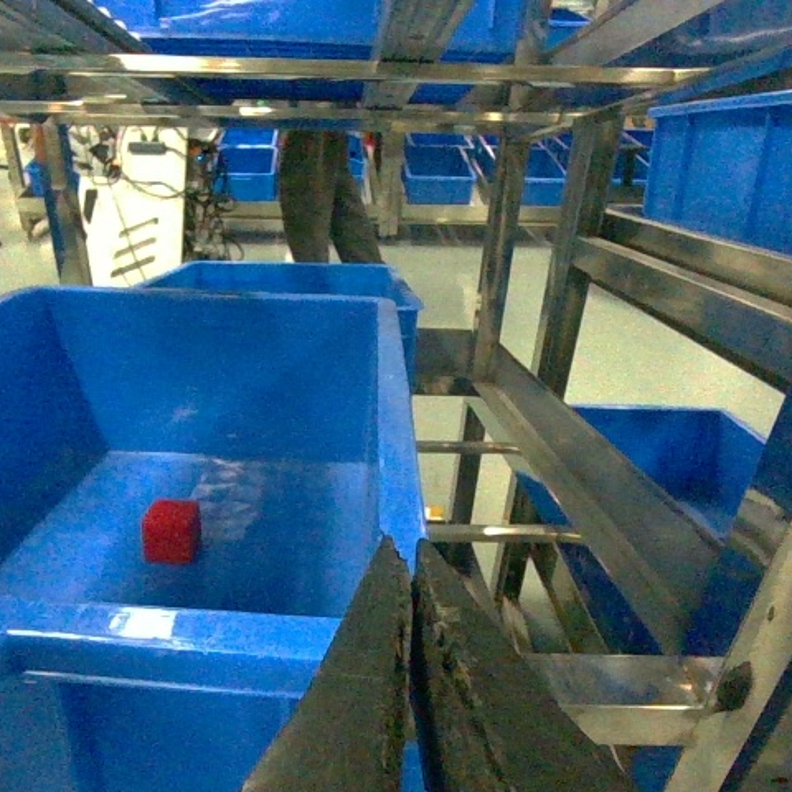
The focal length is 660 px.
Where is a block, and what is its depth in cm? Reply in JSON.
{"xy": [170, 530], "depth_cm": 48.9}
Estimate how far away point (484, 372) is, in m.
1.064
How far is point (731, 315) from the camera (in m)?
0.561
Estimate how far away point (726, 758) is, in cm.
43.1
